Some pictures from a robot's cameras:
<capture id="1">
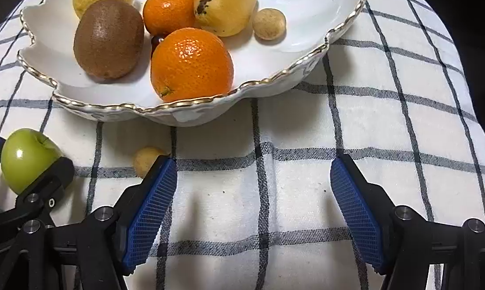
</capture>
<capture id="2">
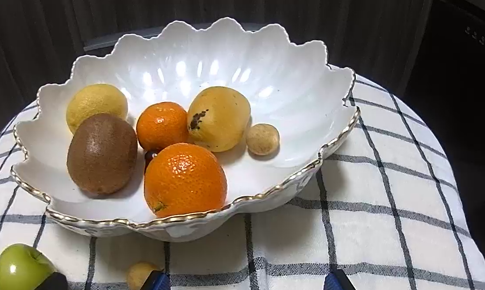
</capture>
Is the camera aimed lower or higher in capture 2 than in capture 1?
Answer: Higher
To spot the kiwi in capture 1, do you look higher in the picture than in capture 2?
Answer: Yes
